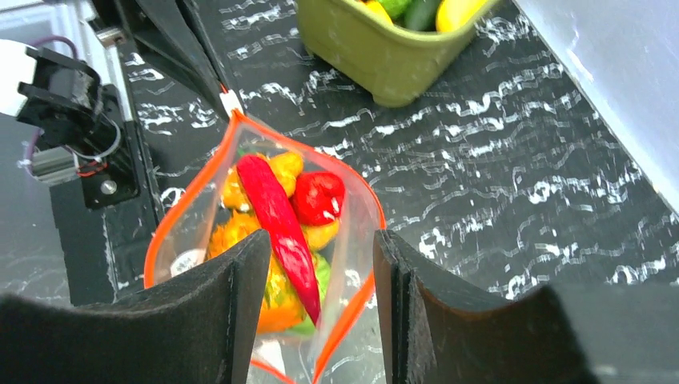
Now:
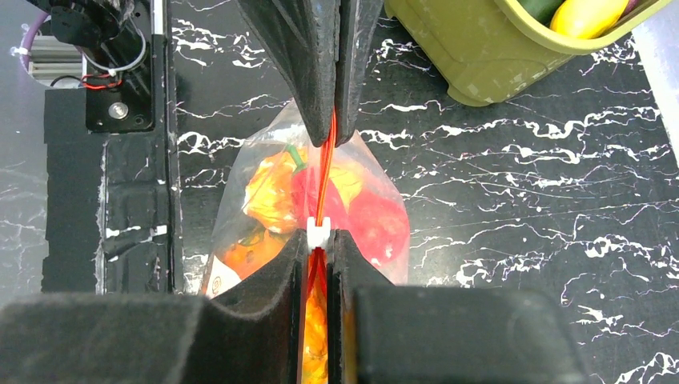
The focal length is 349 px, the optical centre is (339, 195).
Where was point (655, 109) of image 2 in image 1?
[557, 64]
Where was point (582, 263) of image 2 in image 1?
[528, 209]
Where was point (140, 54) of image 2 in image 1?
[116, 138]
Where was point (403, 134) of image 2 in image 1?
[345, 144]
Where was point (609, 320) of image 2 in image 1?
[566, 251]
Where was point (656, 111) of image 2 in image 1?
[559, 67]
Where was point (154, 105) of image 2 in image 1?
[136, 175]
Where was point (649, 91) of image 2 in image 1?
[549, 53]
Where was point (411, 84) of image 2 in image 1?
[342, 102]
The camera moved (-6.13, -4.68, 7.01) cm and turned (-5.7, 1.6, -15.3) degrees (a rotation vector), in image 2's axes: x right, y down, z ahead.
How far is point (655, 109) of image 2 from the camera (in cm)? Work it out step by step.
Same point in image 1: (557, 64)
Lens distortion: small
With the camera's turn undone = (557, 64) rotated by (5.7, -1.6, 15.3) degrees = (583, 89)
Shift in x = 583 - 655 = -72 px
Pixels from centre = 583 - 339 = 244 px
Depth = (focal length * move right - pixels from centre * move ahead) / shift = (349 * (-6.13) - 244 * 7.01) / (-72) = (-2139.37 - 1710.44) / (-72) = -3849.81 / (-72) = 53.5 cm
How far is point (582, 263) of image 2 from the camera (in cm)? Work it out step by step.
Same point in image 1: (528, 209)
Lens distortion: small
With the camera's turn undone = (528, 209) rotated by (5.7, -1.6, 15.3) degrees = (509, 222)
Shift in x = 509 - 582 = -73 px
Pixels from centre = 509 - 339 = 170 px
Depth = (focal length * move right - pixels from centre * move ahead) / shift = (349 * (-6.13) - 170 * 7.01) / (-73) = (-2139.37 - 1191.7) / (-73) = -3331.07 / (-73) = 45.6 cm
